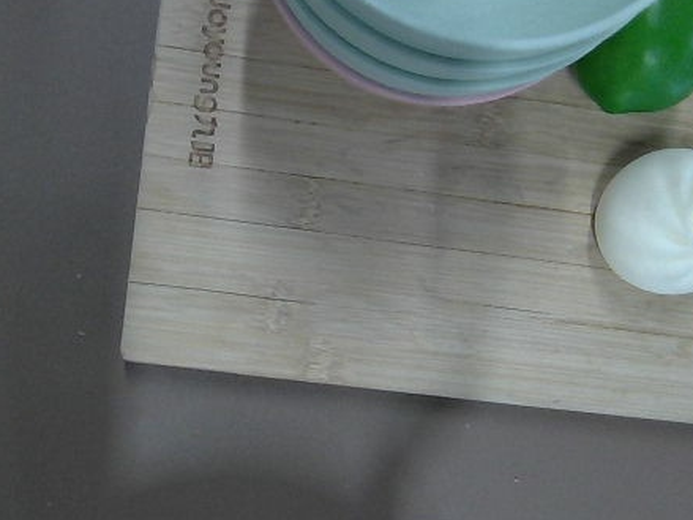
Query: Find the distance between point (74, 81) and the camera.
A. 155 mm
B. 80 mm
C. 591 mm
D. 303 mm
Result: D
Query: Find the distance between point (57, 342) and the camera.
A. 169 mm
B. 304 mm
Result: B
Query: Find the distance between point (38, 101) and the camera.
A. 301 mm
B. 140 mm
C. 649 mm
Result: A
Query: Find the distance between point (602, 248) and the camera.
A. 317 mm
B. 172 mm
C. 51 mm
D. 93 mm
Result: A
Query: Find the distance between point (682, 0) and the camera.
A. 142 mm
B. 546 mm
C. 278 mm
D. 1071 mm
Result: C
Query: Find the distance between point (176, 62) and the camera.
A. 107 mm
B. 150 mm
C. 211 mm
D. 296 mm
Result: D
